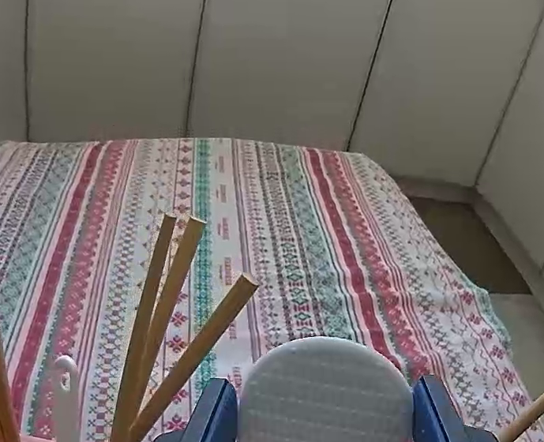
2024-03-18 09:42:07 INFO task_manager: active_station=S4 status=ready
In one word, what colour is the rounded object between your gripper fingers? White
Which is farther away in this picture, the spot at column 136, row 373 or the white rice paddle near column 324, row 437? spot at column 136, row 373
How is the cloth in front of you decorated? It has bands of small geometric and floral motifs running along it.
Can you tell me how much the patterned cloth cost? I can't tell what the cloth cost just from looking at it.
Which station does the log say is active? Station S4
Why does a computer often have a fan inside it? The fan moves air past hot parts such as the processor to keep them from overheating.
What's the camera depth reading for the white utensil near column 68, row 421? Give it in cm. 19.6
